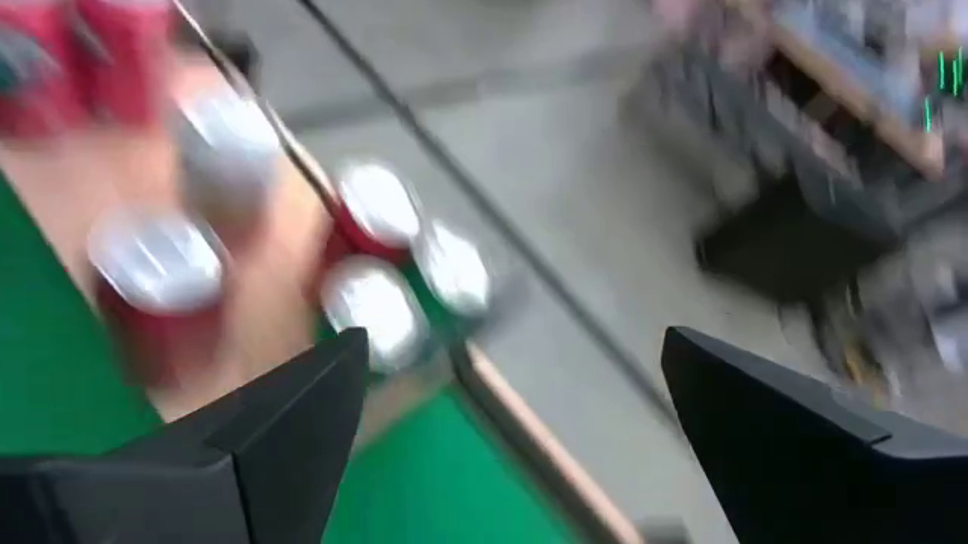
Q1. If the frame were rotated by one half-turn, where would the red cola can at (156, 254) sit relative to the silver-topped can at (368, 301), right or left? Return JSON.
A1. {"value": "right"}

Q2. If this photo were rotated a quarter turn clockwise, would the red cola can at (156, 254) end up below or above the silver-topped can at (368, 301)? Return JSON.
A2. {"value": "above"}

